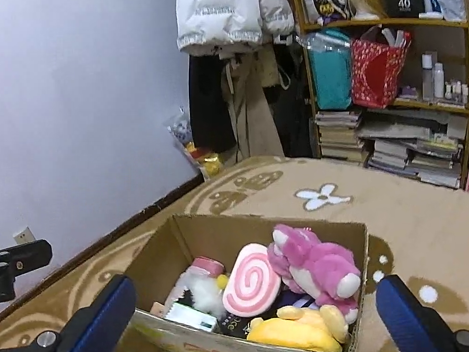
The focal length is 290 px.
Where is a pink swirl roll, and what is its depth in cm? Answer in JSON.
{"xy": [253, 285], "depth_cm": 29.0}
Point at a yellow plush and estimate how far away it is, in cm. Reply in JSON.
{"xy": [320, 329], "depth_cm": 20.0}
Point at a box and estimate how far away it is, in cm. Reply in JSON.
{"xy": [181, 239], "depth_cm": 38.1}
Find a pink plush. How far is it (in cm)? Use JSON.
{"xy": [312, 267], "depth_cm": 23.4}
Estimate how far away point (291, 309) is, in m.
0.211
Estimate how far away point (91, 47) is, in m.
0.971
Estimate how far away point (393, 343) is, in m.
0.261
